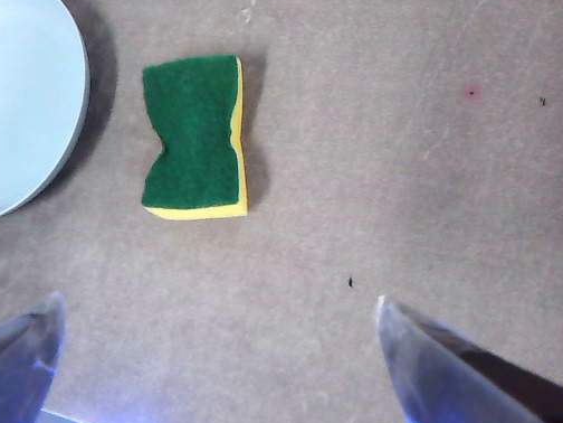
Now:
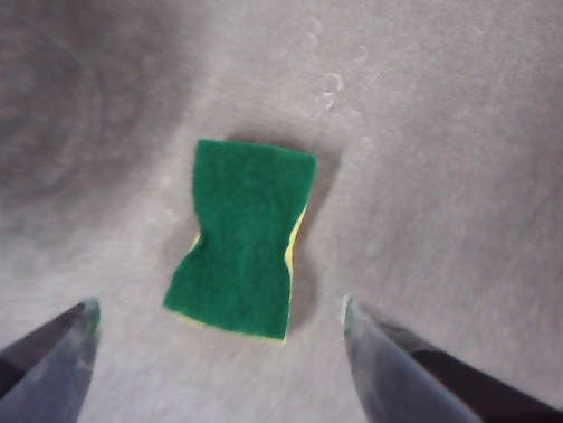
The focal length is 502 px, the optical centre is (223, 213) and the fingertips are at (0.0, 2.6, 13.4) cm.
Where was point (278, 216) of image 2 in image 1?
[216, 110]
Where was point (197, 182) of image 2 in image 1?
[148, 104]
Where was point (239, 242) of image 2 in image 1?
[188, 137]
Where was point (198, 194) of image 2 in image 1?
[151, 113]
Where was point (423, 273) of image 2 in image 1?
[350, 129]
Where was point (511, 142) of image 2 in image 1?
[398, 4]
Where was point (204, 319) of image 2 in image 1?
[174, 202]
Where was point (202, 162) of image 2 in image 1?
[149, 85]
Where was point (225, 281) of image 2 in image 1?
[183, 170]
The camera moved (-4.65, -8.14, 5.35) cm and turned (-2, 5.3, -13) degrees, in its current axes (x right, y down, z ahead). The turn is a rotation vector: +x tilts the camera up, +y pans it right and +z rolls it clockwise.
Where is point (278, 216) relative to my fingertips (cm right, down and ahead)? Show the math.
Same point in image 1: (216, 110)
Lens distortion: small
Corrected for the turn = (216, 110) rotated by (2, -5.3, 13) degrees = (195, 87)
Disparity in y = 87 - 216 = -129 px
Pixels from centre = 87 - 213 = -126 px
Depth = (focal length × move down - pixels from centre × move ahead) / disparity = (502 × (-8.14) - (-126) × 5.35) / (-129) = (-4086.28 - (-674.1)) / (-129) = -3412.18 / (-129) = 26.5 cm
Right of the camera = (x - centre x) × depth / focal length = (278 - 223) × 26.5 / 502 = 2.9 cm
Down from the camera = (y - centre y) × depth / focal length = (216 - 213) × 26.5 / 502 = 0.2 cm
From the fingertips = (right, down, depth) - fingertips = (2.9, 0.2, 26.5) - (0.0, 2.6, 13.4) = (2.9, -2.4, 13.1) cm
If I closed now, would that point be between the fingertips? no
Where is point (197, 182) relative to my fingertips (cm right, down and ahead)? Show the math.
Same point in image 1: (148, 104)
Lens distortion: small
Corrected for the turn = (148, 104) rotated by (2, -5.3, 13) degrees = (129, 64)
Disparity in y = 64 - 182 = -118 px
Pixels from centre = 64 - 213 = -149 px
Depth = (focal length × move down - pixels from centre × move ahead) / disparity = (502 × (-8.14) - (-149) × 5.35) / (-118) = (-4086.28 - (-797.15)) / (-118) = -3289.13 / (-118) = 27.9 cm
Right of the camera = (x - centre x) × depth / focal length = (197 - 223) × 27.9 / 502 = -1.4 cm
Down from the camera = (y - centre y) × depth / focal length = (182 - 213) × 27.9 / 502 = -1.7 cm
From the fingertips = (right, down, depth) - fingertips = (-1.4, -1.7, 27.9) - (0.0, 2.6, 13.4) = (-1.4, -4.3, 14.5) cm
If I closed now, would that point be between the fingertips? no
